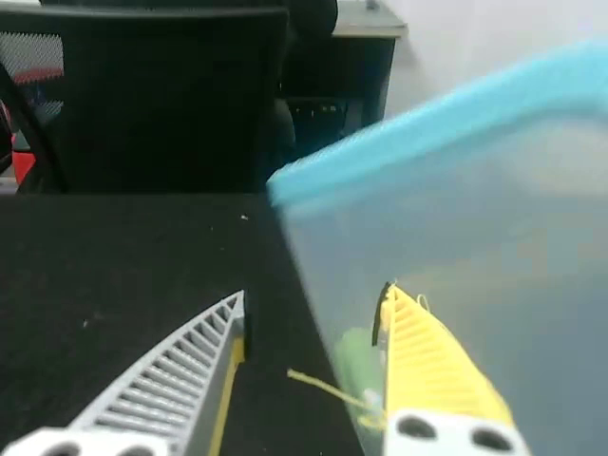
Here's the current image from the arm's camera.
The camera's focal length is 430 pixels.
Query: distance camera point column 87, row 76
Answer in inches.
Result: 24.7
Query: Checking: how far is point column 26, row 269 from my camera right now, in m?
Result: 0.413
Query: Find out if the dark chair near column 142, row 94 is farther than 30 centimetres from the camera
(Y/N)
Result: Y
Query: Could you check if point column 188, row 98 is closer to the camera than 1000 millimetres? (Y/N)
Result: Y
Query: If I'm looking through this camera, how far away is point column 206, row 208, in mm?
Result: 501
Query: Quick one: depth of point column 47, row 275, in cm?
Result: 40.7
